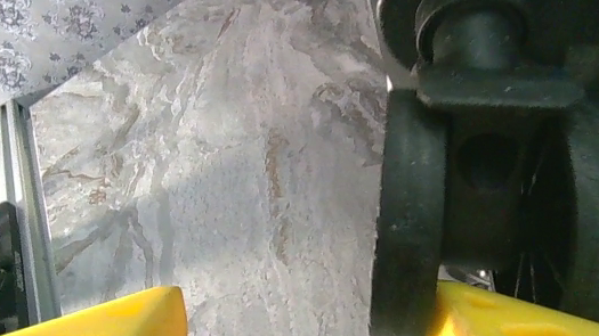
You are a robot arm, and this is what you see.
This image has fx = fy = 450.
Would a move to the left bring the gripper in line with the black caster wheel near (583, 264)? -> nope
